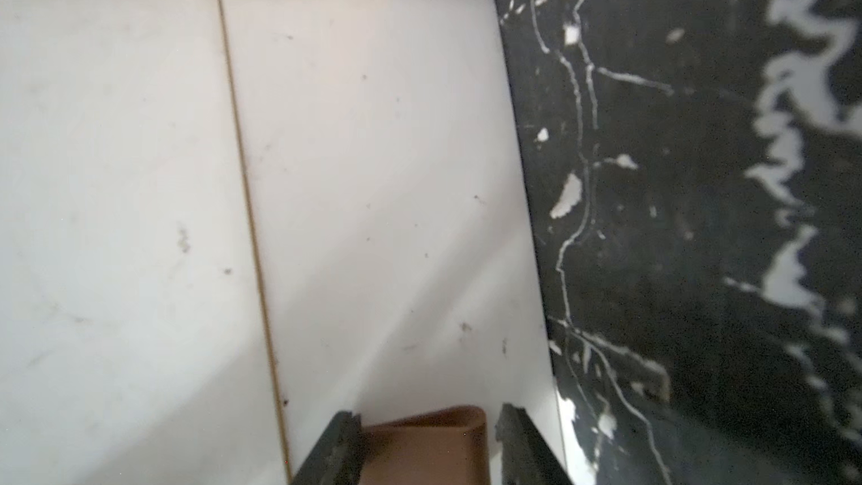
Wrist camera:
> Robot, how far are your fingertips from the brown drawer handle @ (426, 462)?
0.9cm
